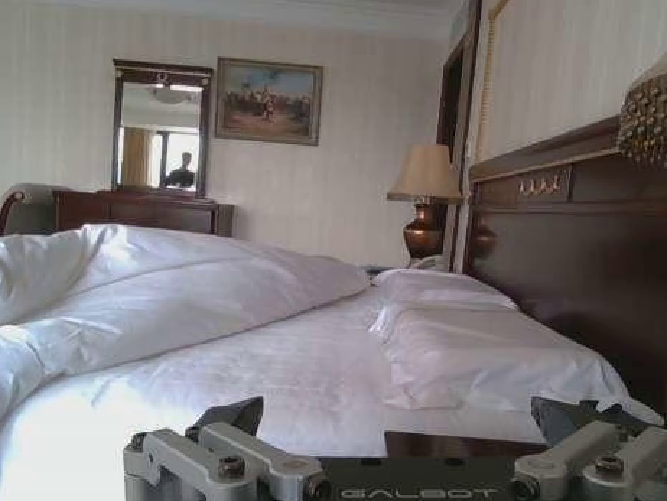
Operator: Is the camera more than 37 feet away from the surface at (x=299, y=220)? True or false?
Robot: False
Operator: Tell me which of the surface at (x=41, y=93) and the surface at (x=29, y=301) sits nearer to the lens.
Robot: The surface at (x=29, y=301)
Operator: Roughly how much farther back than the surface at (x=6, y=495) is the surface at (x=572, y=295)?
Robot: Approximately 1.8 feet
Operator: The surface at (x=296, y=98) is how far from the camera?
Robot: Approximately 14.7 feet
